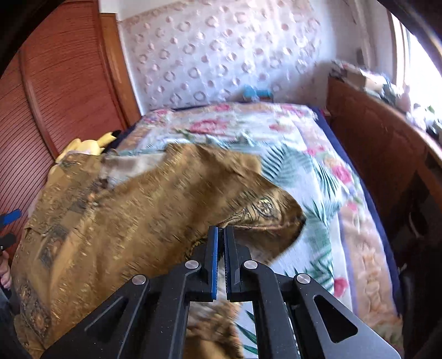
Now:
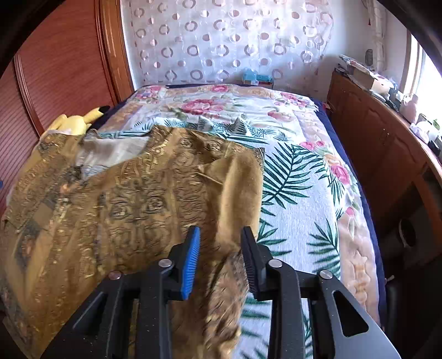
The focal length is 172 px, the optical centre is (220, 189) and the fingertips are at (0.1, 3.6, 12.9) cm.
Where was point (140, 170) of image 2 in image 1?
[160, 177]
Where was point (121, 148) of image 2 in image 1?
[142, 162]
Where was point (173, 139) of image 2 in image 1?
[185, 152]
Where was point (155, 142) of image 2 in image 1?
[171, 156]
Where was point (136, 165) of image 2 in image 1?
[156, 174]
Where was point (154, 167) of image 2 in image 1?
[171, 175]
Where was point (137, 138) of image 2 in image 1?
[154, 154]
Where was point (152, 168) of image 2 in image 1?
[170, 176]
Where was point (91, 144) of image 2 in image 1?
[113, 161]
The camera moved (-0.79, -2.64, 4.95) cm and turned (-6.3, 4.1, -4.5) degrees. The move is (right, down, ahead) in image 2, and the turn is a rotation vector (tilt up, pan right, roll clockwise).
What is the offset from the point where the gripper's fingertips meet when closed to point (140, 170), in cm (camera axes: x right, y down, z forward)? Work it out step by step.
Match in image 1: (160, 177)
Lens distortion: too large to triangulate
Depth ≈ 17.7 cm
Right of the camera ≈ -8.9 cm
Down from the camera ≈ -2.1 cm
From the fingertips = (right, down, depth) − fingertips = (-8.9, -2.1, 17.7) − (0.1, 3.6, 12.9) = (-9.0, -5.7, 4.8) cm
Would the fingertips close on that exact spot? no
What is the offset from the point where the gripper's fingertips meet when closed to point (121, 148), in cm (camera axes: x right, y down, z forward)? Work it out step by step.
Match in image 1: (142, 162)
Lens distortion: too large to triangulate
Depth ≈ 19.7 cm
Right of the camera ≈ -13.1 cm
Down from the camera ≈ -5.3 cm
From the fingertips = (right, down, depth) − fingertips = (-13.1, -5.3, 19.7) − (0.1, 3.6, 12.9) = (-13.2, -8.9, 6.8) cm
Would the fingertips close on that exact spot? no
